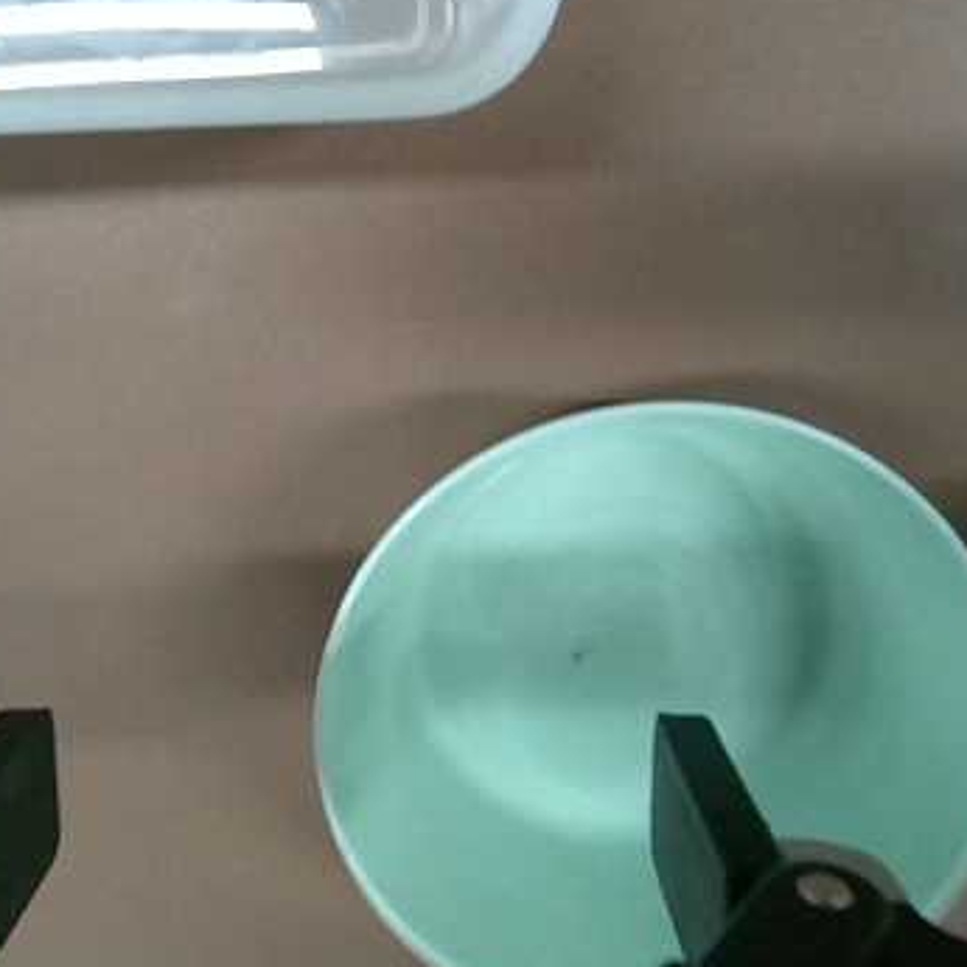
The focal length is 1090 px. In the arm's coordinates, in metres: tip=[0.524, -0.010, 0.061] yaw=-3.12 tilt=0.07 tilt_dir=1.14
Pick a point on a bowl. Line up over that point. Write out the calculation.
Bowl: at (626, 564)
Spot straight below the gripper: (370, 686)
Gap right in the picture ≈ 0.049 m
Gap up in the picture ≈ 0.014 m
Picture right, in the arm's axes = (cos(yaw), sin(yaw)) = (cos(-3.12), sin(-3.12)) = (-1.000, -0.022)
Picture up, in the arm's axes = (-sin(yaw), cos(yaw)) = (0.022, -1.000)
Move = gap right * picture right + gap up * picture up = 0.049 * (-1.000, -0.022) + 0.014 * (0.022, -1.000) = (-0.049, -0.015) m
Goal = tip + move = (0.524, -0.010) + (-0.049, -0.015) = (0.475, -0.025) m
Distance to move = sqrt((-0.049)^2 + (-0.015)^2) = 0.051 m
Already lined up (within 0.02 m)? 0.051 >= 0.02, so no
